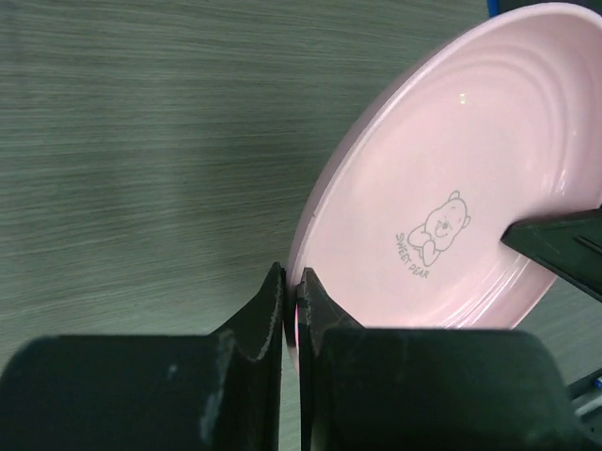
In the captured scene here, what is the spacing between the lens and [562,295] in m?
0.478

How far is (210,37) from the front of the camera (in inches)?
11.17

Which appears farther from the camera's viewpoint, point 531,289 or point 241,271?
point 241,271

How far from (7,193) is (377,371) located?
273 mm

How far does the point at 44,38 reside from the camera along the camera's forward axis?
23.7 centimetres

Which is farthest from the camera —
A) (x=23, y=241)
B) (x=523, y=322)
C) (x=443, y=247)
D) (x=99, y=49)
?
(x=523, y=322)

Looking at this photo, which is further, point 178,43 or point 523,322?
point 523,322

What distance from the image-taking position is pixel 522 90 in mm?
164

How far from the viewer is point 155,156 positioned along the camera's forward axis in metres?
0.265

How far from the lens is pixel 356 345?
0.034 meters

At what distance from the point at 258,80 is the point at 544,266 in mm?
245

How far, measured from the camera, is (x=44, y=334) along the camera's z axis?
0.764 ft

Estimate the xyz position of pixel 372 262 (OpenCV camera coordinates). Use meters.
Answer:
(0.033, 0.017, 0.176)

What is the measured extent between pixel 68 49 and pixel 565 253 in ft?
1.106

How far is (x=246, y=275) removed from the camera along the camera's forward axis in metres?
0.292

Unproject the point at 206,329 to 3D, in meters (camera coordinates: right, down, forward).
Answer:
(-0.072, 0.077, 0.277)

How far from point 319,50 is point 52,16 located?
0.200 m

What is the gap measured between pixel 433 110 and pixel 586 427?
1.816ft

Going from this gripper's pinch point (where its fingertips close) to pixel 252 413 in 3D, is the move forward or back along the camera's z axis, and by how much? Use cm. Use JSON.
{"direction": "back", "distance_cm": 9.9}

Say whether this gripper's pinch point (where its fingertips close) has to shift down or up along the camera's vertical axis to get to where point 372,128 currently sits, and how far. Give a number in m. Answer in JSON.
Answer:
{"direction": "up", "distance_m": 0.048}

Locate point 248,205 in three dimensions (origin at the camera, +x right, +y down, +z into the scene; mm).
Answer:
(-42, -18, 294)

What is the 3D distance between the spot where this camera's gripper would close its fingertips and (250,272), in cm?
15.0

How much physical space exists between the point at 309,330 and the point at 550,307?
1.648ft

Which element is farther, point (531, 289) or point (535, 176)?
point (531, 289)

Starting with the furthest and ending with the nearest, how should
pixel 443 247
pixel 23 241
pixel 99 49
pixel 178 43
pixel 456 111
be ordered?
1. pixel 178 43
2. pixel 99 49
3. pixel 23 241
4. pixel 443 247
5. pixel 456 111

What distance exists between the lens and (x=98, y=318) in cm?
24.6

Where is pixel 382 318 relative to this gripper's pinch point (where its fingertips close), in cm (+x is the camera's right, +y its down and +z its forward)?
(4.6, 3.0, 4.5)
